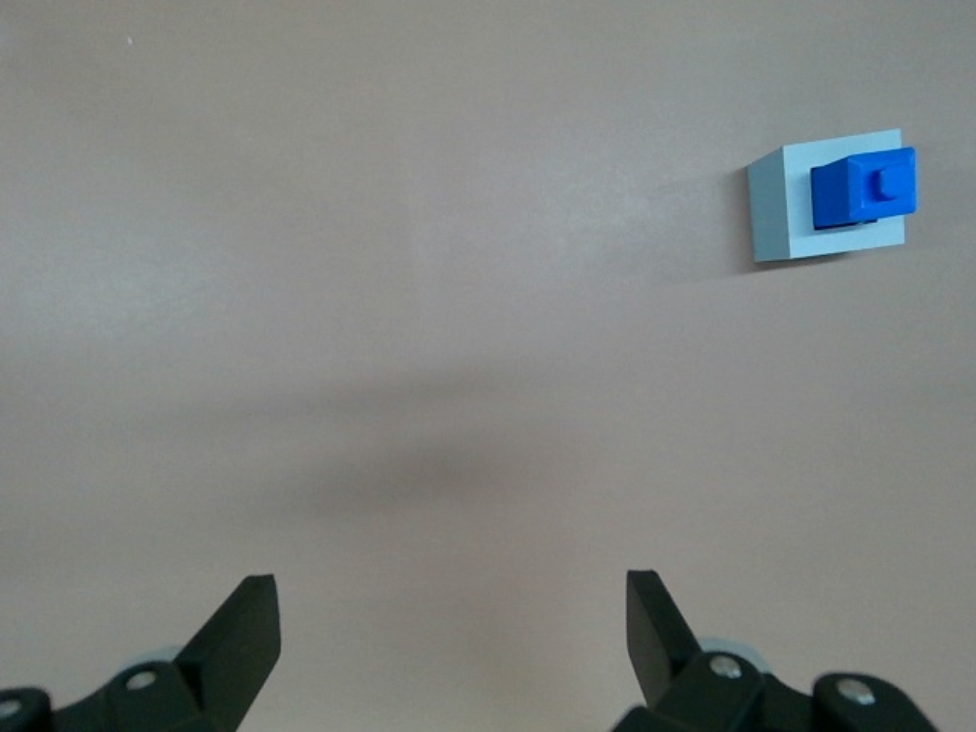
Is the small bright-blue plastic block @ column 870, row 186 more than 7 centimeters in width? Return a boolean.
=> False
